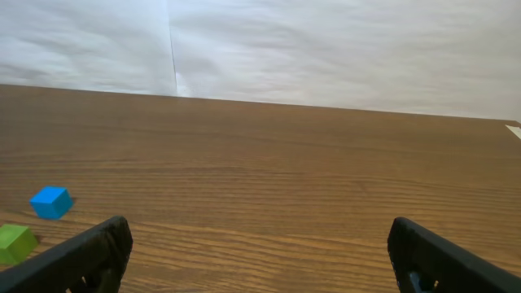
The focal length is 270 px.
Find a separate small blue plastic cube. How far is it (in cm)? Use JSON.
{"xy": [51, 203], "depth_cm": 30.2}
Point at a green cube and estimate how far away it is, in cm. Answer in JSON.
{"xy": [19, 242], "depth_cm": 25.8}
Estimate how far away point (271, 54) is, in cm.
57.3
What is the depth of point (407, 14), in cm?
51.0
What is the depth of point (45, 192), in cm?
31.4
